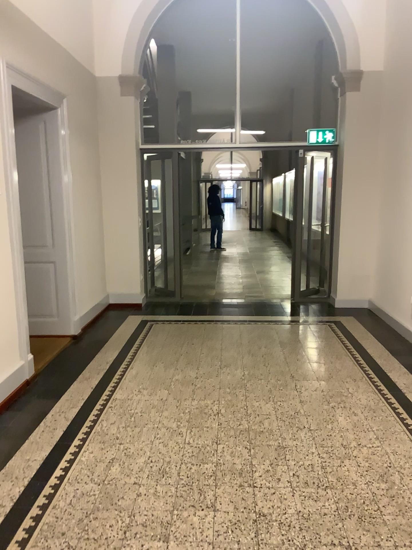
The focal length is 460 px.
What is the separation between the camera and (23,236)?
4656mm

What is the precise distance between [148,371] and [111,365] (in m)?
0.37

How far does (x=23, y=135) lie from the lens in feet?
14.0

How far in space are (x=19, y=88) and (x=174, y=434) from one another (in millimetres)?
2816

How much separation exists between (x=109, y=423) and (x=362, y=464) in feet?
5.28

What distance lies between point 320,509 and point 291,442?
592 millimetres

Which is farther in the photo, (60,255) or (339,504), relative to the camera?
(60,255)

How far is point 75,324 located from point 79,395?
1521 mm

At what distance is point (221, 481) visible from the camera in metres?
2.44

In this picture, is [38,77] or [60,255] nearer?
[38,77]

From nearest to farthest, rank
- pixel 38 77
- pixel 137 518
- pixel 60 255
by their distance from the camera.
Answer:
1. pixel 137 518
2. pixel 38 77
3. pixel 60 255

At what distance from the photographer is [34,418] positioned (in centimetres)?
312

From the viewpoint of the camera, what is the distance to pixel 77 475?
8.23 ft

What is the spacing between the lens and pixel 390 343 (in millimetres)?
4453

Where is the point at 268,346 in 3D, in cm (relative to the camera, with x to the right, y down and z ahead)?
(63, 77, 458)

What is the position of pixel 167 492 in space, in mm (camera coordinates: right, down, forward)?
(-195, 1150, 2359)

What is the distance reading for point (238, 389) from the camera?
142 inches

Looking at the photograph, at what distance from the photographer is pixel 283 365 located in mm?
4066

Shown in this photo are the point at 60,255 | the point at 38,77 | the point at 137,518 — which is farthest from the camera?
the point at 60,255

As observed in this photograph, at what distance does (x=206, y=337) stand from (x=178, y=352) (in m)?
0.53

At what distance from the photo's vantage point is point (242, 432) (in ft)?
9.65

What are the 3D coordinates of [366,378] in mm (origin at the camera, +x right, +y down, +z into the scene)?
(1325, 893, 3742)
